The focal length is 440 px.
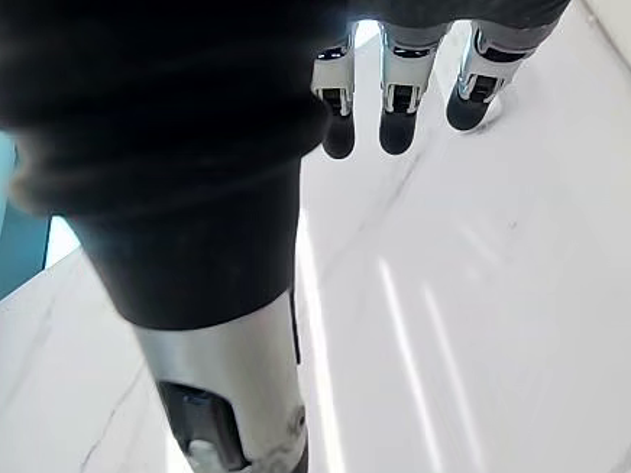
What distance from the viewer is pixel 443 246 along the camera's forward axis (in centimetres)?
56.7

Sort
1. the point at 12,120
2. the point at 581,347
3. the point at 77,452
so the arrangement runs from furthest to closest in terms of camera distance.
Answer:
the point at 77,452
the point at 581,347
the point at 12,120

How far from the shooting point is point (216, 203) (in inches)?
1.93

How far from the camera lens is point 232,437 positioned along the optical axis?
0.195ft

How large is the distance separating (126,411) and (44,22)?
796mm

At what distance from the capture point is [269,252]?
0.055 m

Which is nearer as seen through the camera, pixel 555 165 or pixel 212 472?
pixel 212 472

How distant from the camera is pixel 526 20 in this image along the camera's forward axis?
0.073m

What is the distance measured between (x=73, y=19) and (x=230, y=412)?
0.048 m

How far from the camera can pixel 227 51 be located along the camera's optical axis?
0.149 ft

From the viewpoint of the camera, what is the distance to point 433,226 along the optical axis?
1.918 ft

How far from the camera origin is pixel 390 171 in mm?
652

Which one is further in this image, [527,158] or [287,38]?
[527,158]

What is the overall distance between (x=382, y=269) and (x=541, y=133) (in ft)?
0.847

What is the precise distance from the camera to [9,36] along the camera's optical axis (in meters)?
0.041

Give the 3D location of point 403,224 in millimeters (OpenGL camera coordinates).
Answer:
(123, 16, -610)

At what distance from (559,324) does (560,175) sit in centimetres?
17.8

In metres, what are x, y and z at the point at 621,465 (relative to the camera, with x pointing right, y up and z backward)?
(0.282, -0.210, -0.381)

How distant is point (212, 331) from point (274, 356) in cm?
1.1

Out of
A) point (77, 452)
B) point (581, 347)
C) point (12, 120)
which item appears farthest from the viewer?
point (77, 452)

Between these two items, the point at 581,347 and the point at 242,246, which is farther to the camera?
the point at 581,347

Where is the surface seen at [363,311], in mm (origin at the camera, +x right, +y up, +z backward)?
(67, -103, -590)

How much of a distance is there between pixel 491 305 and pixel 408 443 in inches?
7.36
